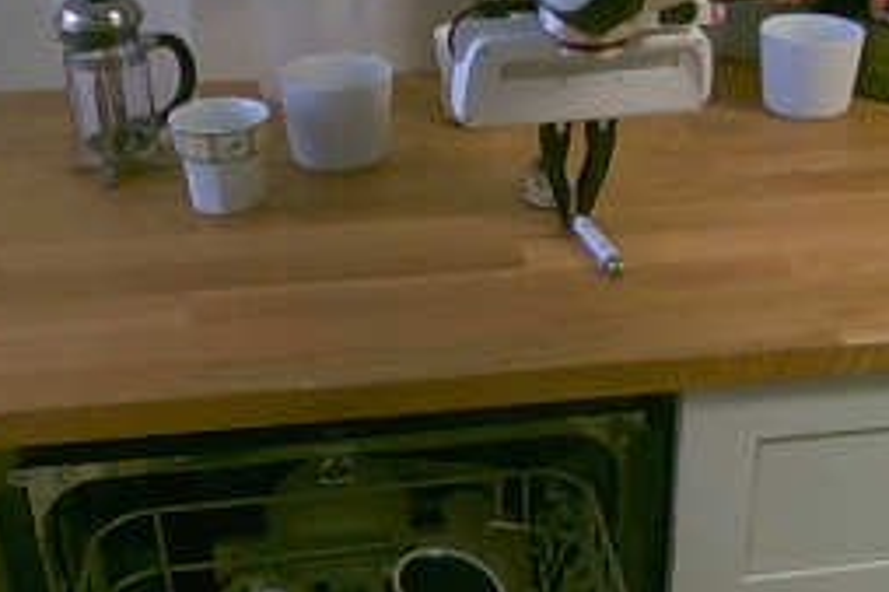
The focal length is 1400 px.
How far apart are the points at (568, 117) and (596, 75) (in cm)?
3.9
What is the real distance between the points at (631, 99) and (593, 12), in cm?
21.4
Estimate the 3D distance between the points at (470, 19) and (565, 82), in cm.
8.6
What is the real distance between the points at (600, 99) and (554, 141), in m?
0.050
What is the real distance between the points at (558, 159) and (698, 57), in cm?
13.3
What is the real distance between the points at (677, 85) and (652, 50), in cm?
3.8
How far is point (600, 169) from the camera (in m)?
1.109
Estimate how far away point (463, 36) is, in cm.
103.0
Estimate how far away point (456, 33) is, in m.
1.028
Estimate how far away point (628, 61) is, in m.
1.058
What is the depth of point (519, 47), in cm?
102.8
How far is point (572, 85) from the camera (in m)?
1.056
